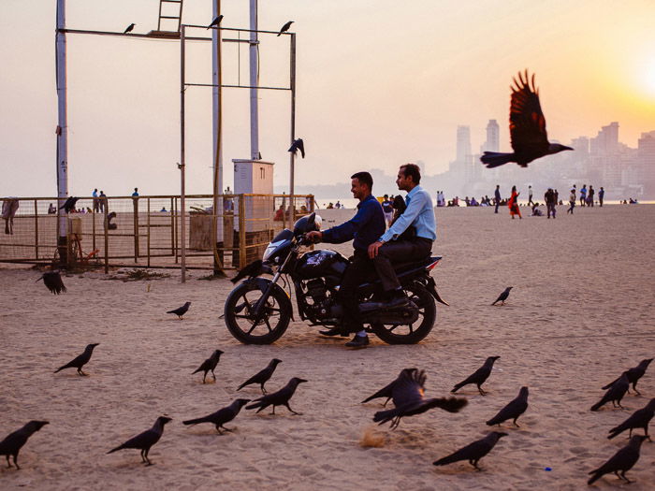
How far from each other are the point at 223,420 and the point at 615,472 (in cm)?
253

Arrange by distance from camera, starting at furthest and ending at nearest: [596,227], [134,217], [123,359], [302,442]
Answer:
[596,227]
[134,217]
[123,359]
[302,442]

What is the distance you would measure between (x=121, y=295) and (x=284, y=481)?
31.0 ft

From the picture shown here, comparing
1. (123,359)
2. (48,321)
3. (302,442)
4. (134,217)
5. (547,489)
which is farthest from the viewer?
(134,217)

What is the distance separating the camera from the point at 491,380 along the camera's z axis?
6574 millimetres

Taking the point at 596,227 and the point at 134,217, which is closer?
the point at 134,217

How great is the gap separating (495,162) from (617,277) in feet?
40.2

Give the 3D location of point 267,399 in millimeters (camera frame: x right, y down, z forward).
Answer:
(-451, 1154, 5422)

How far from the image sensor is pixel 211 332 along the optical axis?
30.0 feet

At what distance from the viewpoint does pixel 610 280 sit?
46.1 feet

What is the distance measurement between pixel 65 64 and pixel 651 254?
15.9 meters

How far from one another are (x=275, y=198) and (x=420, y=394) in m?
13.7

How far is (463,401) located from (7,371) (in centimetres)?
495

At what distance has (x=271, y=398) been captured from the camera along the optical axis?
5.44 meters

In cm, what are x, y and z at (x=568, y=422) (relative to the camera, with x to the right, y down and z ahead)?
(176, 129, 530)

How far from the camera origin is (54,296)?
12.8 metres

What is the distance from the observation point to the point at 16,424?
17.5ft

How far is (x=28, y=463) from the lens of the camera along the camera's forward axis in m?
4.58

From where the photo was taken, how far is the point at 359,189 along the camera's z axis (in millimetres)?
7988

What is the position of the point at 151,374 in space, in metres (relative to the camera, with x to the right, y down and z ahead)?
(-1.67, 1.22, 6.88)

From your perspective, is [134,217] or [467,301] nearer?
[467,301]

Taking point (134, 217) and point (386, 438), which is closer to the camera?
point (386, 438)

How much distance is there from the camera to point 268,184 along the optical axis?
1800 centimetres
